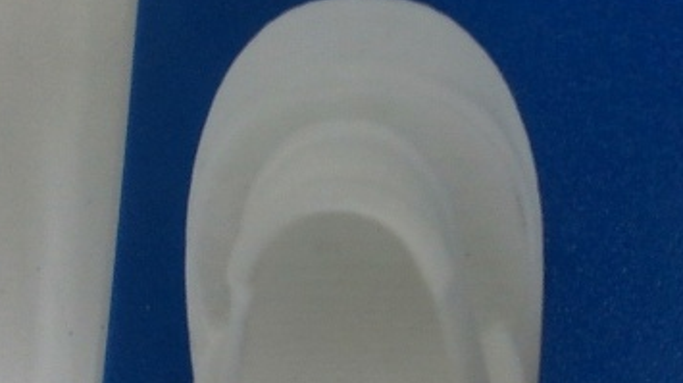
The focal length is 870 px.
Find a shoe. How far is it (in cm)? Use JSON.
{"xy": [360, 297], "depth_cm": 13.0}
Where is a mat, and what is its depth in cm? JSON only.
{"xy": [668, 141], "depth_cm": 12.4}
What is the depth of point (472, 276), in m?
0.130
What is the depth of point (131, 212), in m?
0.136
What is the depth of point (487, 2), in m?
0.122
